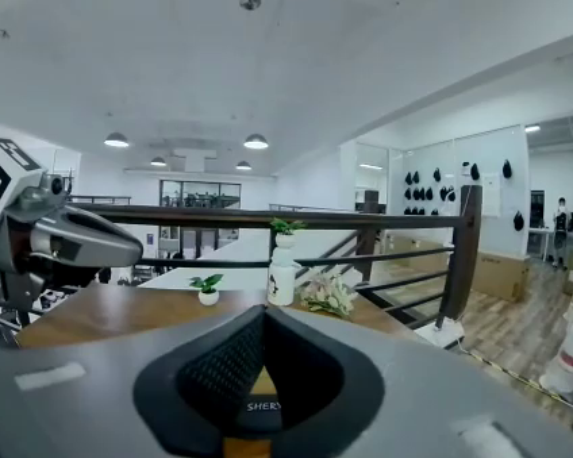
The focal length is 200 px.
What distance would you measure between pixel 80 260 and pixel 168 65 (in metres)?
3.888

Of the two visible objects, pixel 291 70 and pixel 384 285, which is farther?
pixel 291 70

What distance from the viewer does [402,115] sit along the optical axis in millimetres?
1895

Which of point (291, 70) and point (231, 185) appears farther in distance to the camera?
point (231, 185)

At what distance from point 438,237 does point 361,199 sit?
1.519 meters

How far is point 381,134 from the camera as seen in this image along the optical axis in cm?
332.9

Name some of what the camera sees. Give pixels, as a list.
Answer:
- case (262, 407)

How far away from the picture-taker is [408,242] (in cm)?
329.5

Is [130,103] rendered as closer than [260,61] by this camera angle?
No

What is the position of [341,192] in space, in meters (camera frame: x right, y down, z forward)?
(0.951, -0.619, 3.423)

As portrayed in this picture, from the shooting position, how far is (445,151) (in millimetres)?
2795

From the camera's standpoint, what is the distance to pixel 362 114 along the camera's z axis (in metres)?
2.300

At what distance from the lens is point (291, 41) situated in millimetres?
2111

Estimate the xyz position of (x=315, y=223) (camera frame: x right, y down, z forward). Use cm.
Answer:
(12.9, -2.3, 89.4)

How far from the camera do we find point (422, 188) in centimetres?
333.0

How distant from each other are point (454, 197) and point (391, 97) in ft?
6.581

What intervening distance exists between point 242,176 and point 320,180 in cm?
274.7

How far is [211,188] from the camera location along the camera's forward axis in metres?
5.510
